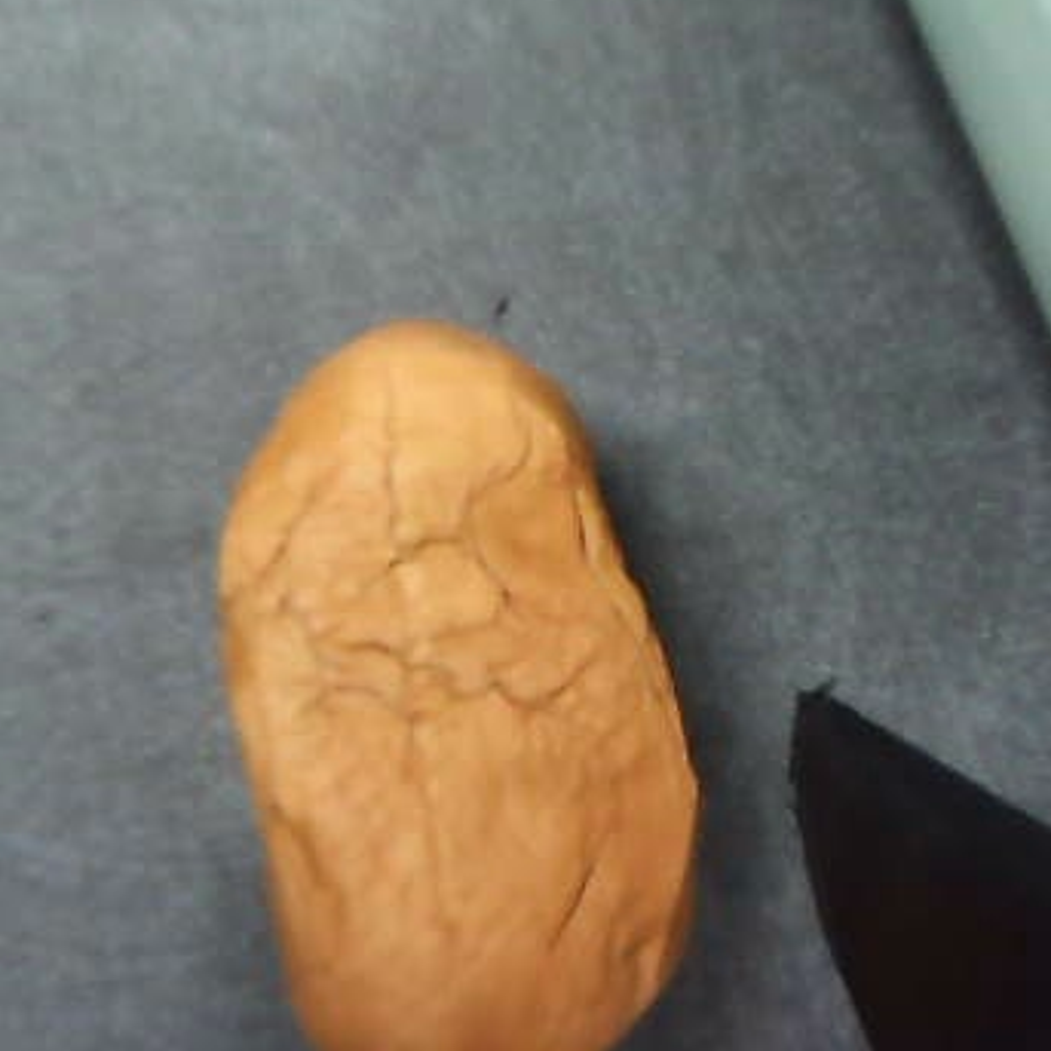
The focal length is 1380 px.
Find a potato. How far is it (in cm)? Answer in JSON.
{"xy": [458, 724], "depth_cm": 14.6}
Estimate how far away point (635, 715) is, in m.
0.146
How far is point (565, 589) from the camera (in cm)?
15.1
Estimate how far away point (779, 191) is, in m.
0.219
